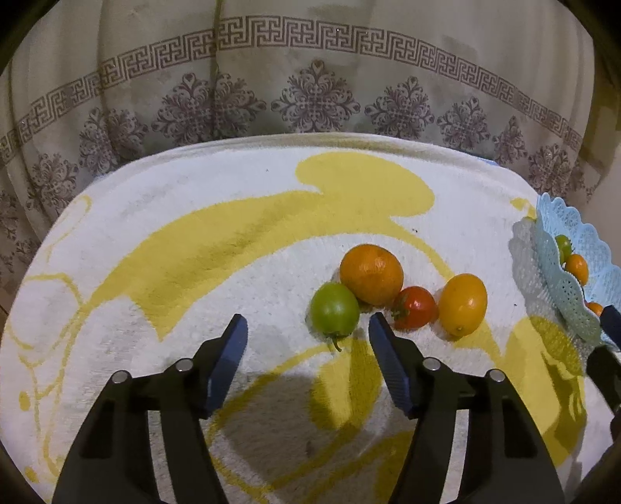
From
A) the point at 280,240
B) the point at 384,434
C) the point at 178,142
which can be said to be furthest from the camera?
the point at 178,142

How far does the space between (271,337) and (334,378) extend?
42 millimetres

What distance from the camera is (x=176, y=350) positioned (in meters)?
0.113

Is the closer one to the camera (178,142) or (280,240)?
(280,240)

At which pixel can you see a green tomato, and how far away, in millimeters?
[334,309], 122 millimeters

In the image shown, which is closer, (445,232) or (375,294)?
(375,294)

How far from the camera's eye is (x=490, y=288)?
0.156 meters

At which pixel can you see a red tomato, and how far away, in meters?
(414, 308), 0.126 meters

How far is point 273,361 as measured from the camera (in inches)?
4.73

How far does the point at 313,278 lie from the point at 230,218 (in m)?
0.083

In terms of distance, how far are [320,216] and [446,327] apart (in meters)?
0.127

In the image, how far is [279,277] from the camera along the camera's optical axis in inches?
6.12

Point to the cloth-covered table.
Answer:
(155,216)

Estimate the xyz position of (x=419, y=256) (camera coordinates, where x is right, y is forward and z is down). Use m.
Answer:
(0.088, 0.173, 0.000)

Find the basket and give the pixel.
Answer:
[561,292]

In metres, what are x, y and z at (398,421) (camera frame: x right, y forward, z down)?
(0.049, 0.099, 0.089)

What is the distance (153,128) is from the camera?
285 mm

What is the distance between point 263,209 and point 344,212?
0.068 meters

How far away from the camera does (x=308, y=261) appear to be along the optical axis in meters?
0.165

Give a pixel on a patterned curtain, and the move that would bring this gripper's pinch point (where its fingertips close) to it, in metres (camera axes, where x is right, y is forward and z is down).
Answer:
(310, 97), offset (0.005, 0.183, -0.282)

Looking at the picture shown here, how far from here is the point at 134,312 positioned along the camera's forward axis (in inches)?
4.73

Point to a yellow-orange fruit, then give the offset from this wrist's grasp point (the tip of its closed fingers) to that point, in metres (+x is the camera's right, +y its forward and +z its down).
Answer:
(462, 304), offset (0.094, -0.010, -0.006)

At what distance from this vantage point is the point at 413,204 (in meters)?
0.218
